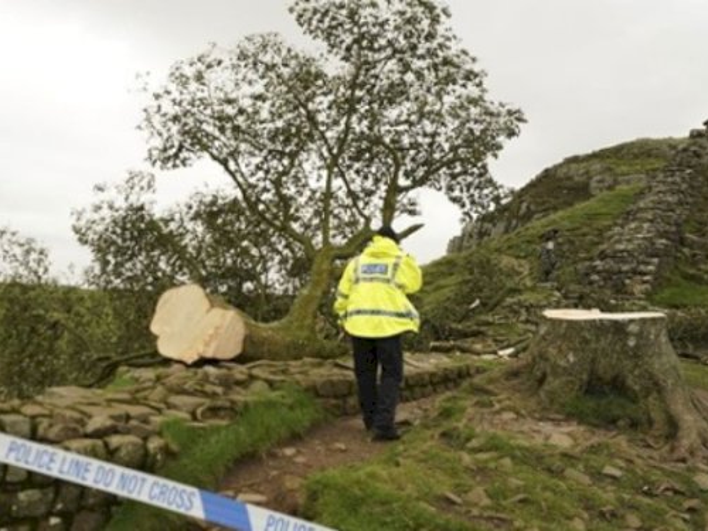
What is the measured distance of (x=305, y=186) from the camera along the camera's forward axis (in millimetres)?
19497

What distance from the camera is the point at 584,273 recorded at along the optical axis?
2472 centimetres

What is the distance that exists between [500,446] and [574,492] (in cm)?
109

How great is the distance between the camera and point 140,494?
4980mm

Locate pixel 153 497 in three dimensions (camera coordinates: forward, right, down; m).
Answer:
(4.98, -1.46, 1.70)

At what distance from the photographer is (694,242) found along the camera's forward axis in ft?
90.1

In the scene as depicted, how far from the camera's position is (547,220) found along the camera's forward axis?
37.4 metres

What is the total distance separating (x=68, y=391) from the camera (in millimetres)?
7512

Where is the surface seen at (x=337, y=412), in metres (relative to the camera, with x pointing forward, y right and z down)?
(9.62, -0.23, 2.04)

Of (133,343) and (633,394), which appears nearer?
(633,394)

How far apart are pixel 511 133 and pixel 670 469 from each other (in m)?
12.3

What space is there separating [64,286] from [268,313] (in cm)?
677

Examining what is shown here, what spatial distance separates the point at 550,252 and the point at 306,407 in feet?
64.0

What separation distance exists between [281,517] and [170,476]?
1722 millimetres

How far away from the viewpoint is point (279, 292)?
20.1m

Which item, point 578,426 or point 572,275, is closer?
point 578,426

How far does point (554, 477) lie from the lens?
7101 millimetres

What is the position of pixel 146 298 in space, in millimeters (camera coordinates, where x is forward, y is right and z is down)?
(19105, -5824, 913)

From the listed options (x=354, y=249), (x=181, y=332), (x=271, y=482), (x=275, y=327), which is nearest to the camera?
(x=271, y=482)

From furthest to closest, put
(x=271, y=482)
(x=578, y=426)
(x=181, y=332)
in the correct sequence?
(x=181, y=332)
(x=578, y=426)
(x=271, y=482)

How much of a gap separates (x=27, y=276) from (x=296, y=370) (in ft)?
47.6

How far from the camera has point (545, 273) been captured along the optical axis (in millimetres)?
26235
